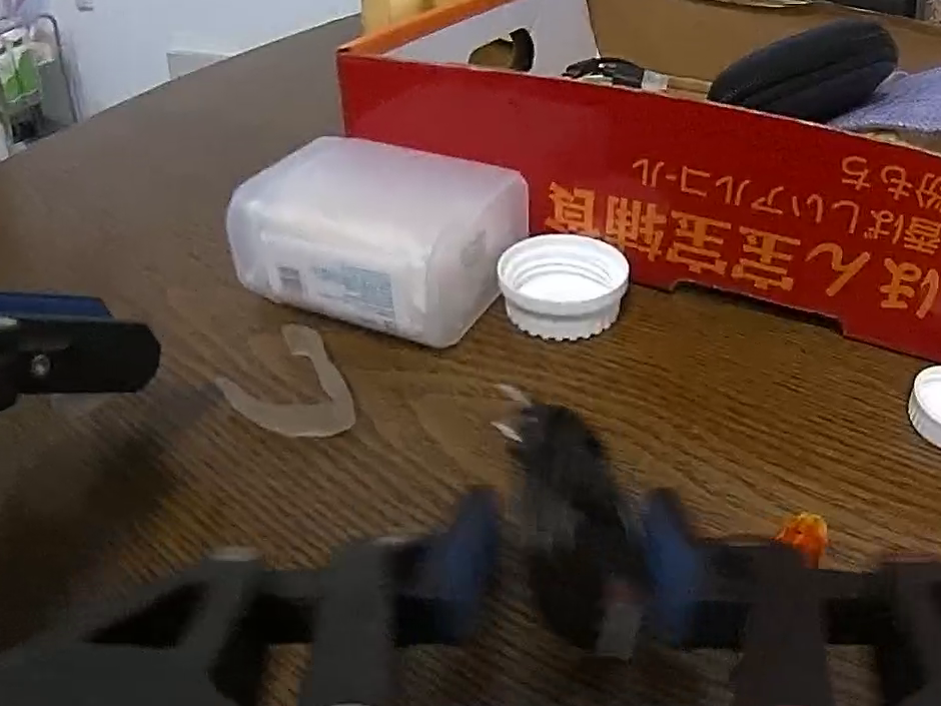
1. How much jaw opening does the white cap near (x=566, y=287) require? Answer in cm. Reply in plain English.
Edge to edge, the white cap near (x=566, y=287) spans 3.9 centimeters.
